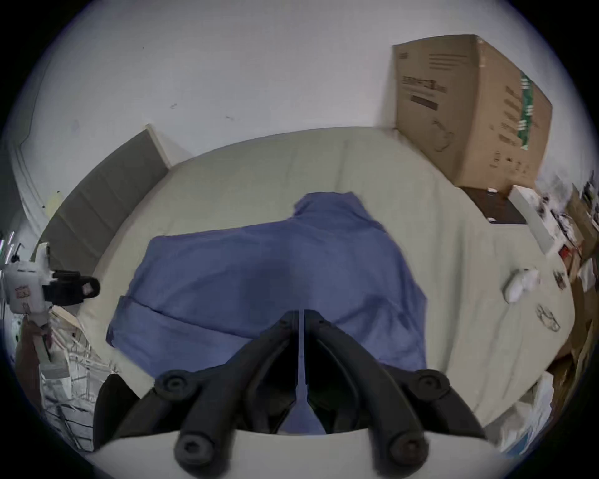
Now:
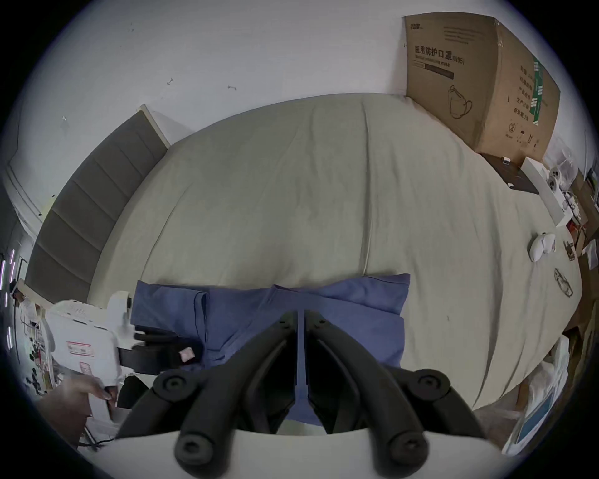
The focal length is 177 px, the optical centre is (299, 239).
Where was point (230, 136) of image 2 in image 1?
[222, 166]
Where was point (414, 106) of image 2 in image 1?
[399, 139]
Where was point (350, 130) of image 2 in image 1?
[326, 168]
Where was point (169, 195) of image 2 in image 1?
[162, 218]
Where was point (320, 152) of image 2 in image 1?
[291, 191]
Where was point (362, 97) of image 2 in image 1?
[349, 131]
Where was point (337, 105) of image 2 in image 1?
[322, 140]
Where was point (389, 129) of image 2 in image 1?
[364, 166]
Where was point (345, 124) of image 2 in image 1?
[323, 161]
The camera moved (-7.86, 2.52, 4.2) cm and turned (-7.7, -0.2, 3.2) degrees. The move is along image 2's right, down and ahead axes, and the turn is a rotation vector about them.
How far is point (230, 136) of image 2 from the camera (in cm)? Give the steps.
Match in image 1: (222, 166)
Lens distortion: too large to triangulate
Estimated depth ≈ 60.1 cm
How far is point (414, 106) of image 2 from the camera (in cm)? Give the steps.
Match in image 1: (399, 139)
Lens distortion: too large to triangulate
Estimated depth ≈ 51.6 cm
